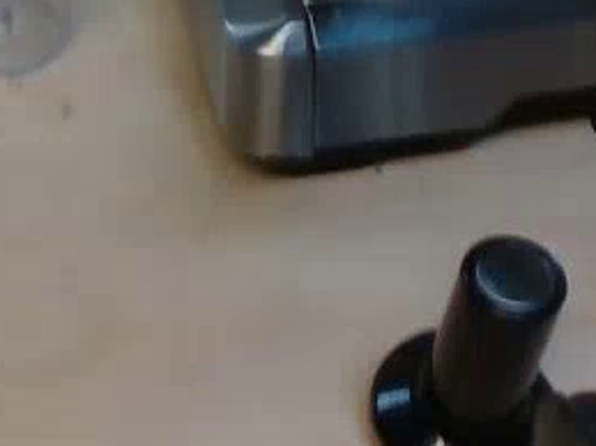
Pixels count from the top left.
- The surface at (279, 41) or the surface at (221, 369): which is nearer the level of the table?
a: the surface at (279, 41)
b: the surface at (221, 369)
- b
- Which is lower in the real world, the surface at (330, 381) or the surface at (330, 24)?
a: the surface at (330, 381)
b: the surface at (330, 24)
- a
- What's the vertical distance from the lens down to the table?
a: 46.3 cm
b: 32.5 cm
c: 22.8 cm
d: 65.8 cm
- b
